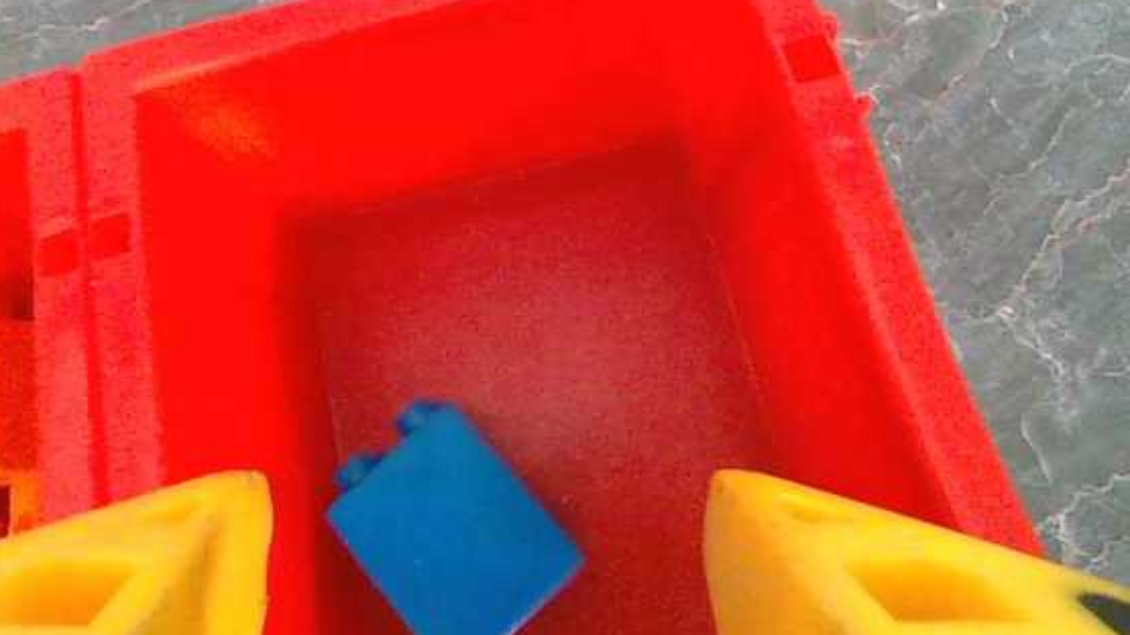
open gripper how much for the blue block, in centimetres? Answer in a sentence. I'd say 3.9 cm.
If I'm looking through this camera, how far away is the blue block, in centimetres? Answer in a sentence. It's roughly 14.5 cm from the lens.
